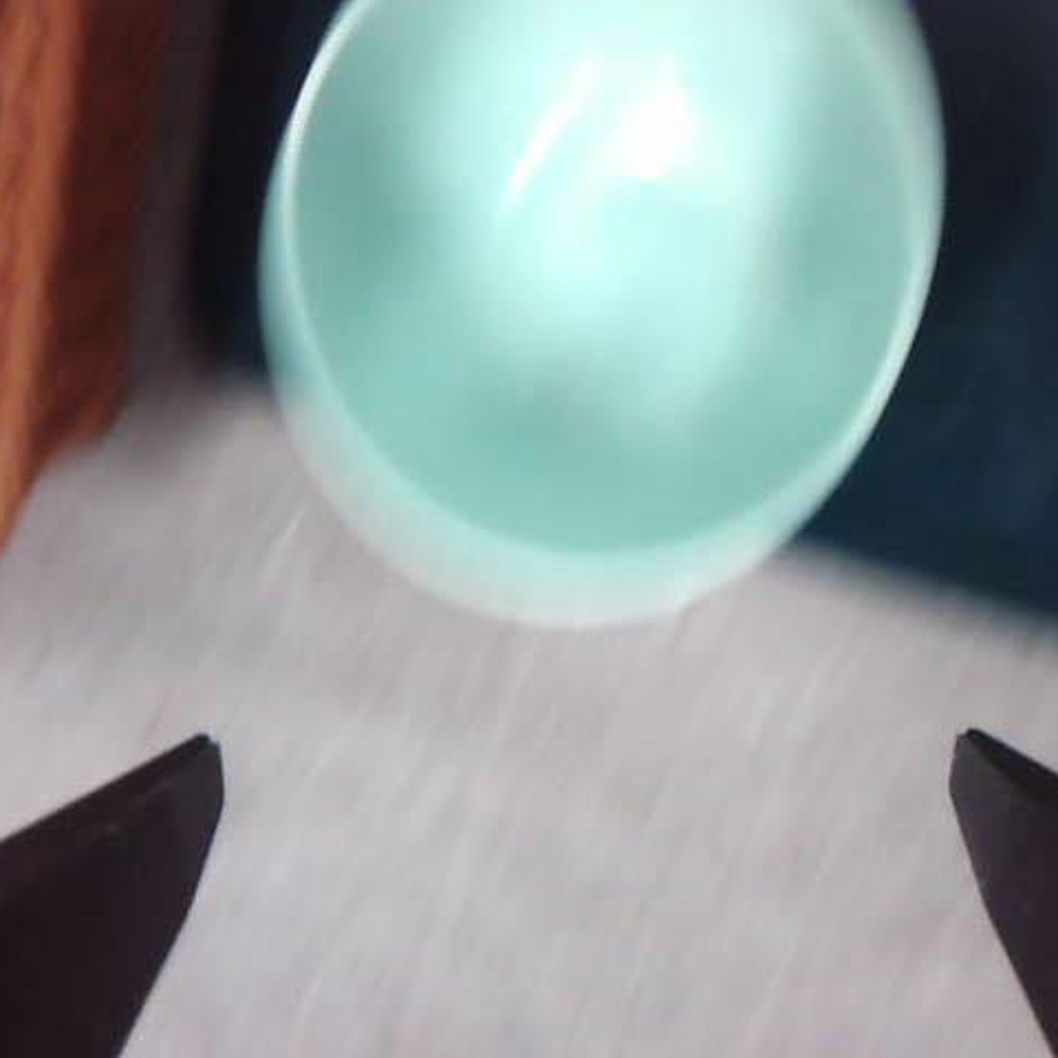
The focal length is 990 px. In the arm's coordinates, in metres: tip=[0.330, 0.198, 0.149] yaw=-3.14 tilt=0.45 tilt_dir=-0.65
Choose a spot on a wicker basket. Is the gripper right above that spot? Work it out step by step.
Wicker basket: pixel (7, 109)
Spot straight below the gripper: (768, 605)
Gap right in the picture ≈ -0.143 m
Gap up in the picture ≈ 0.103 m
Picture right, in the arm's axes = (cos(yaw), sin(yaw)) = (cos(-3.14), sin(-3.14)) = (-1.000, -0.002)
Picture up, in the arm's axes = (-sin(yaw), cos(yaw)) = (0.002, -1.000)
Move = gap right × picture right + gap up × picture up = -0.143 × (-1.000, -0.002) + 0.103 × (0.002, -1.000) = (0.143, -0.103) m
Target = tip + move = (0.330, 0.198) + (0.143, -0.103) = (0.473, 0.095) m
Length of the move = √(0.143² + (-0.103)²) = 0.176 m
Lined up (within 0.02 m)? 0.176 ≥ 0.02, so no
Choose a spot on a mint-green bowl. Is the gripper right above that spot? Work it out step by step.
Mint-green bowl: pixel (600, 252)
Spot straight below the gripper: (768, 605)
Gap right in the picture ≈ -0.038 m
Gap up in the picture ≈ 0.080 m
Picture right, in the arm's axes = (cos(yaw), sin(yaw)) = (cos(-3.14), sin(-3.14)) = (-1.000, -0.002)
Picture up, in the arm's axes = (-sin(yaw), cos(yaw)) = (0.002, -1.000)
Move = gap right × picture right + gap up × picture up = -0.038 × (-1.000, -0.002) + 0.080 × (0.002, -1.000) = (0.038, -0.080) m
Target = tip + move = (0.330, 0.198) + (0.038, -0.080) = (0.368, 0.118) m
Length of the move = √(0.038² + (-0.080)²) = 0.089 m
Lined up (within 0.02 m)? 0.089 ≥ 0.02, so no
